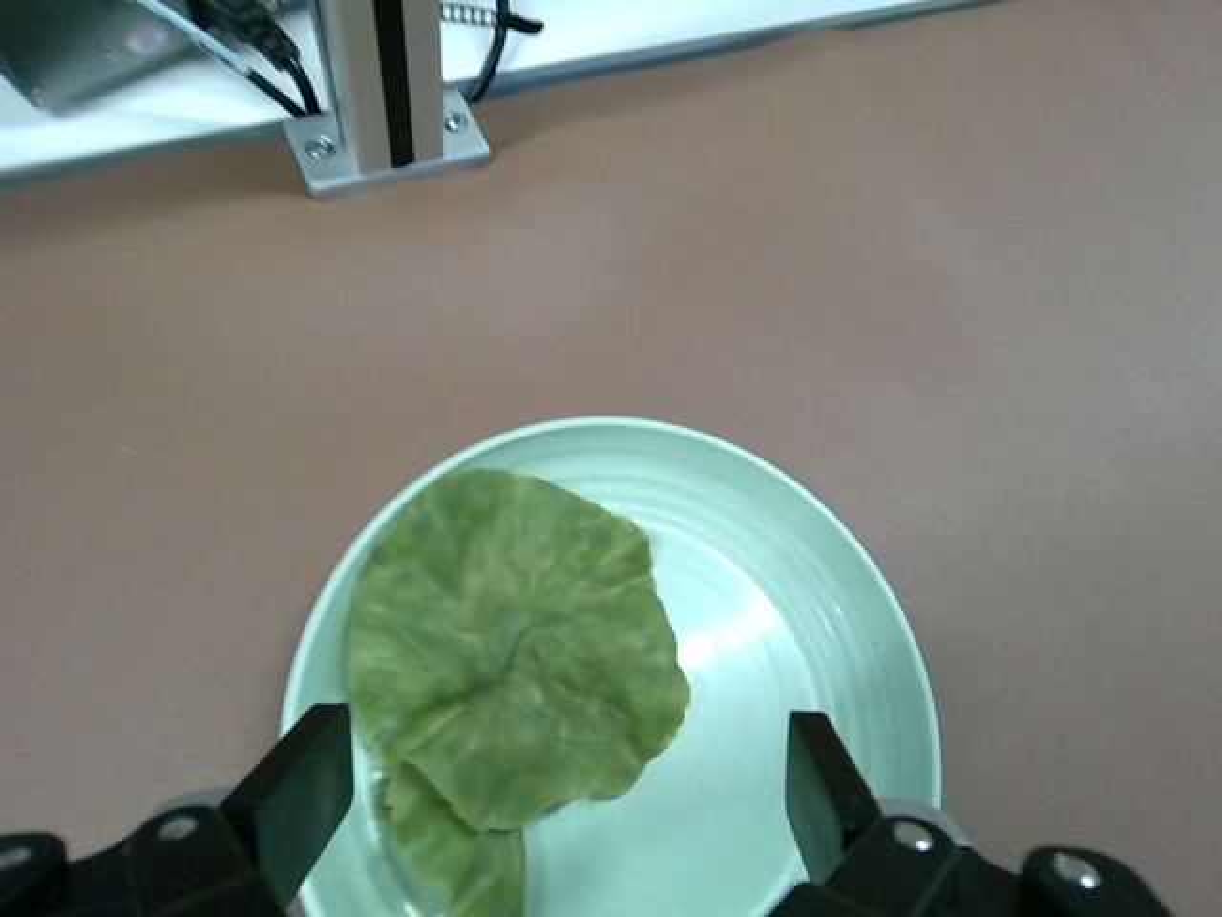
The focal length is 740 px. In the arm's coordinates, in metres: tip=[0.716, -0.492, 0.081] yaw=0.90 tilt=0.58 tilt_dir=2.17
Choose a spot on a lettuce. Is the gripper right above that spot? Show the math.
Lettuce: pixel (514, 650)
Going straight down, the gripper lands at: (546, 768)
Gap right in the image ~ -0.010 m
Gap up in the image ~ 0.035 m
Image right, in the arm's axes = (cos(yaw), sin(yaw)) = (cos(0.90), sin(0.90)) = (0.622, 0.783)
Image up, in the arm's axes = (-sin(yaw), cos(yaw)) = (-0.783, 0.622)
Move = gap right * image right + gap up * image up = -0.010 * (0.622, 0.783) + 0.035 * (-0.783, 0.622) = (-0.034, 0.014) m
Target = tip + move = (0.716, -0.492) + (-0.034, 0.014) = (0.682, -0.478) m
Distance to move = sqrt((-0.034)**2 + 0.014**2) = 0.037 m
Lined up (within 0.02 m)? 0.037 >= 0.02, so no
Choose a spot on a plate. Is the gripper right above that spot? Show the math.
Plate: pixel (820, 612)
Going straight down, the gripper lands at: (546, 768)
Gap right in the image ~ 0.095 m
Gap up in the image ~ 0.051 m
Image right, in the arm's axes = (cos(yaw), sin(yaw)) = (cos(0.90), sin(0.90)) = (0.622, 0.783)
Image up, in the arm's axes = (-sin(yaw), cos(yaw)) = (-0.783, 0.622)
Move = gap right * image right + gap up * image up = 0.095 * (0.622, 0.783) + 0.051 * (-0.783, 0.622) = (0.019, 0.106) m
Target = tip + move = (0.716, -0.492) + (0.019, 0.106) = (0.735, -0.386) m
Distance to move = sqrt(0.019**2 + 0.106**2) = 0.108 m
Lined up (within 0.02 m)? 0.108 >= 0.02, so no
